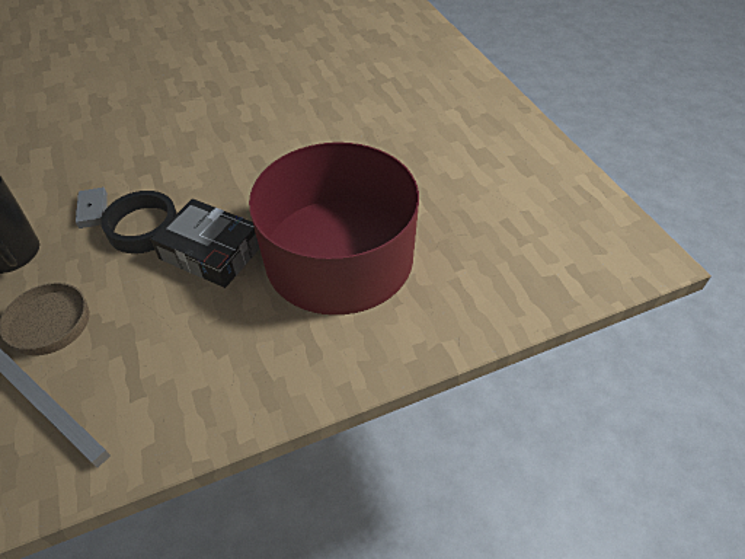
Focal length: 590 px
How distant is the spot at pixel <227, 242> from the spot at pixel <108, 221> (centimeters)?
18
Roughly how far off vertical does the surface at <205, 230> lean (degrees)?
90
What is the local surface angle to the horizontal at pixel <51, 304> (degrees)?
0
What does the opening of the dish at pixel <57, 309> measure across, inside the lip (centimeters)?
9
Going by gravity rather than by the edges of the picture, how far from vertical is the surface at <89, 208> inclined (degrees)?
89
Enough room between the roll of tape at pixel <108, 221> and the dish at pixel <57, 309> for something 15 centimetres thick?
no
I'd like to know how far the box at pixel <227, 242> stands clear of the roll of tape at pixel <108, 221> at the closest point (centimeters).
1
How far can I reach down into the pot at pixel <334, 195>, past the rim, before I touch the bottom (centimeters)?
9
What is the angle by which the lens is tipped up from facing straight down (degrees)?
39
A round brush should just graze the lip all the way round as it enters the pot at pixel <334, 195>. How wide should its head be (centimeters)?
19
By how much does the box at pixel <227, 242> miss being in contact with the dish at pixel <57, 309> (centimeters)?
10
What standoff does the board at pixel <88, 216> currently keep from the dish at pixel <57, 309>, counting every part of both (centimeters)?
11
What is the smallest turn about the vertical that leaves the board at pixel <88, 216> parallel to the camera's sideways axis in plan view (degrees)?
76
